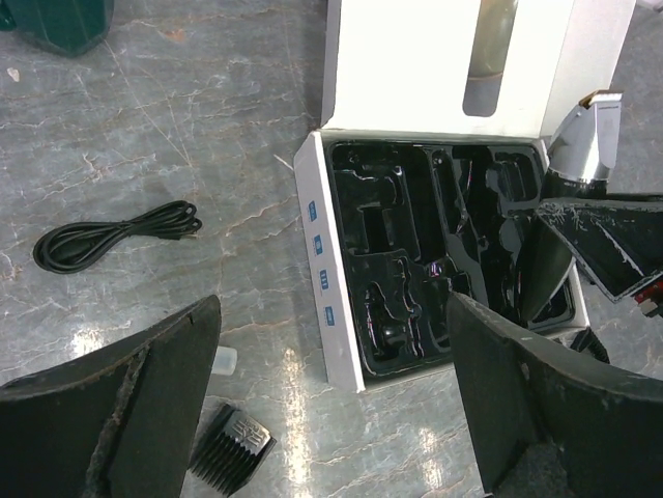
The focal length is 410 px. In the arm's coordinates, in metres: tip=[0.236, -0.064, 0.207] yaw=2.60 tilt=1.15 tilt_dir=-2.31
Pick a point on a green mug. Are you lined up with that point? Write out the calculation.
Green mug: pixel (63, 26)
Spot straight below the gripper: (238, 326)
Error right in the image ≈ -0.137 m
Error up in the image ≈ 0.195 m
Image right, in the arm's axes = (cos(yaw), sin(yaw)) = (cos(2.60), sin(2.60)) = (-0.857, 0.516)
Image up, in the arm's axes = (-sin(yaw), cos(yaw)) = (-0.516, -0.857)
Move = error right × image right + error up × image up = -0.137 × (-0.857, 0.516) + 0.195 × (-0.516, -0.857) = (0.017, -0.238) m
New position = tip + move = (0.236, -0.064) + (0.017, -0.238) = (0.253, -0.302) m
Distance to move = √(0.017² + (-0.238)²) = 0.239 m
Lined up (within 0.02 m)? 0.239 ≥ 0.02, so no
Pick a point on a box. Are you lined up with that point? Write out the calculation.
Box: pixel (401, 72)
Spot straight below the gripper: (238, 326)
Error right in the image ≈ 0.107 m
Error up in the image ≈ 0.203 m
Image right, in the arm's axes = (cos(yaw), sin(yaw)) = (cos(2.60), sin(2.60)) = (-0.857, 0.516)
Image up, in the arm's axes = (-sin(yaw), cos(yaw)) = (-0.516, -0.857)
Move = error right × image right + error up × image up = 0.107 × (-0.857, 0.516) + 0.203 × (-0.516, -0.857) = (-0.196, -0.119) m
New position = tip + move = (0.236, -0.064) + (-0.196, -0.119) = (0.040, -0.183) m
Distance to move = √((-0.196)² + (-0.119)²) = 0.229 m
Lined up (within 0.02 m)? 0.229 ≥ 0.02, so no
